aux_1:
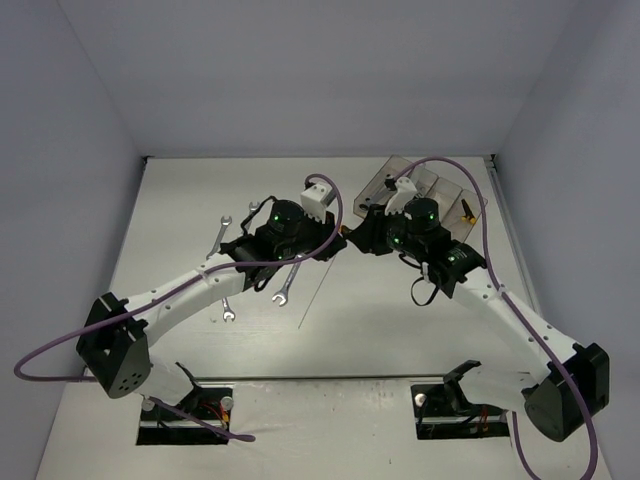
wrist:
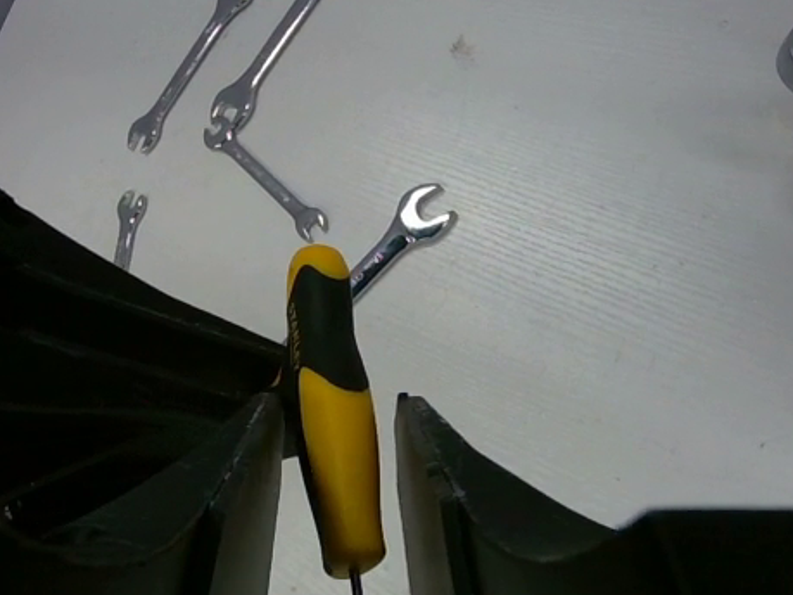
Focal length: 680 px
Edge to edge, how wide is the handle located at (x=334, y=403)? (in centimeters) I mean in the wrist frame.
1.5 cm
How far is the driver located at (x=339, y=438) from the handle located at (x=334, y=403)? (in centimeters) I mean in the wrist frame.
0.7 cm
